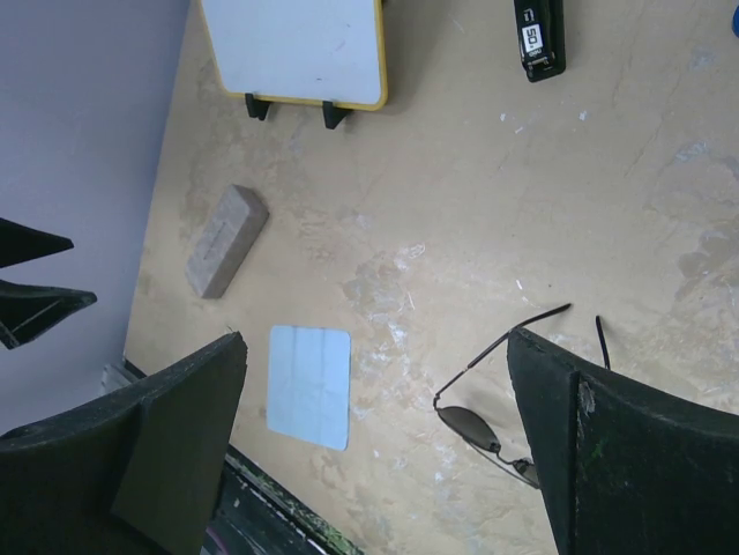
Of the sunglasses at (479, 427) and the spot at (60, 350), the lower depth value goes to the sunglasses at (479, 427).
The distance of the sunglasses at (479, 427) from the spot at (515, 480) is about 0.06 meters.
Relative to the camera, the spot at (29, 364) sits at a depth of 0.74 meters.
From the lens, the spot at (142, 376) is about 0.81 meters away.
